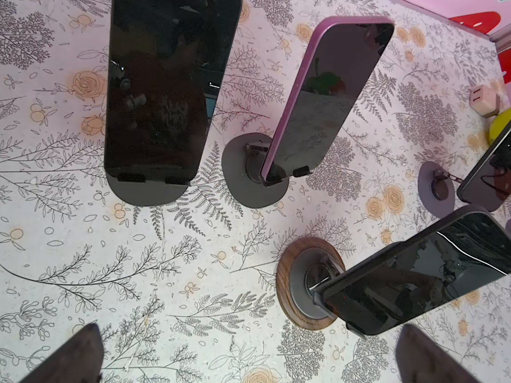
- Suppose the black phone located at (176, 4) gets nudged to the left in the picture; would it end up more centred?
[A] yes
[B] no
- [B] no
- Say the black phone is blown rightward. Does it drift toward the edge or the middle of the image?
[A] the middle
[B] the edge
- [A] the middle
